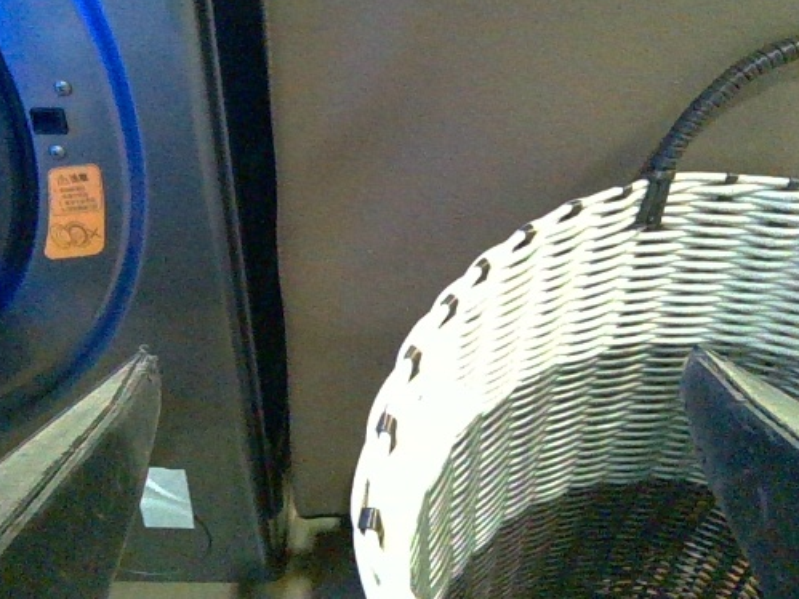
**How far do I need to slide sideways to line up with the white woven laundry basket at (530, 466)?
Options: 10cm to the right | 10cm to the left**
10cm to the right

**How far forward is the white woven laundry basket, measured from the fingertips along where the gripper points?
Options: 20cm | 12cm**
20cm

**For the white woven laundry basket, give the up-or-down offset from the gripper's boresight in the wrist image.
Options: 27cm up | 27cm down**
27cm down

